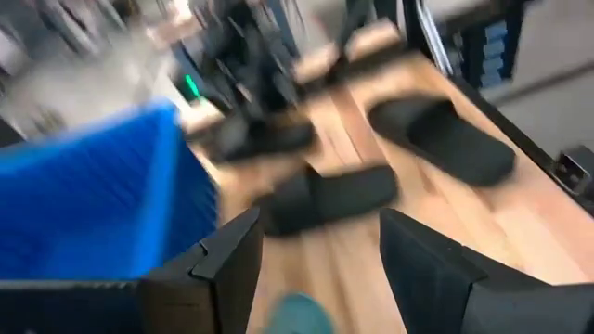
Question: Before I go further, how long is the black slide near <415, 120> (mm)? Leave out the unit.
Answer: 228

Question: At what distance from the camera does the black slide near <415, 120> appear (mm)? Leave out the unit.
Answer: 507

